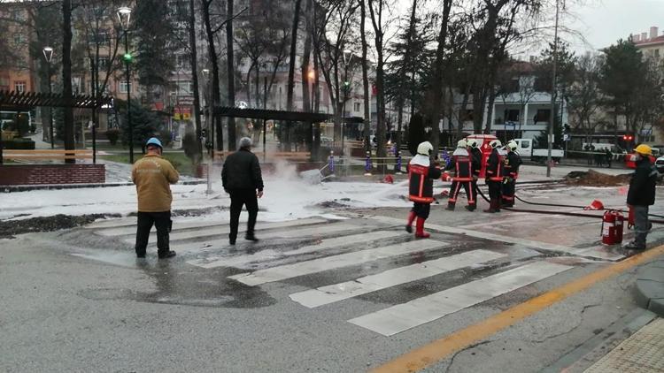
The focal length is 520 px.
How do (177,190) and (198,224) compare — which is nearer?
(198,224)

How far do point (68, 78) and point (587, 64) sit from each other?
186ft

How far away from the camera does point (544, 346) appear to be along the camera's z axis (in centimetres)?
450

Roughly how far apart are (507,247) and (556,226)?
3.00 meters

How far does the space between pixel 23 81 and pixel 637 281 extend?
294 feet

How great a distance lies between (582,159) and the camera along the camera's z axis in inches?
1955

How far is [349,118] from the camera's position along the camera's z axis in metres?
36.7

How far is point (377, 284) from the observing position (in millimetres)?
6238

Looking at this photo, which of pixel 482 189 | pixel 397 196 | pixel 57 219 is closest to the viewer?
pixel 57 219

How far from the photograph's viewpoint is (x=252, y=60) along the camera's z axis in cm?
4362

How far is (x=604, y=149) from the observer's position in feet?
167

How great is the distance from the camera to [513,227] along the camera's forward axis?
10.8 m

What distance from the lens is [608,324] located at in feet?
16.6

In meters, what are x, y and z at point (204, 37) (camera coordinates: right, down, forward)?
(-8.00, -9.33, 32.81)

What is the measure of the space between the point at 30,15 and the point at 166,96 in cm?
2639

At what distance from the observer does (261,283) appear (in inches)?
244

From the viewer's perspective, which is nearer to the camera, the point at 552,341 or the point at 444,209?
the point at 552,341

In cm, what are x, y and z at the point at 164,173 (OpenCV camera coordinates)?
(-233, -18, 730)

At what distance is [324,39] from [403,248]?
2991 cm

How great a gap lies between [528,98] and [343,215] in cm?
5566

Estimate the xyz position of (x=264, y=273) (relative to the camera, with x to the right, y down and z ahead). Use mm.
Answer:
(-854, 1100, 6621)

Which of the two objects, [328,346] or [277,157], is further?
[277,157]

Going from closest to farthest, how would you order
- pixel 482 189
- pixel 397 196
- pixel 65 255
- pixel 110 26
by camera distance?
pixel 65 255
pixel 397 196
pixel 482 189
pixel 110 26
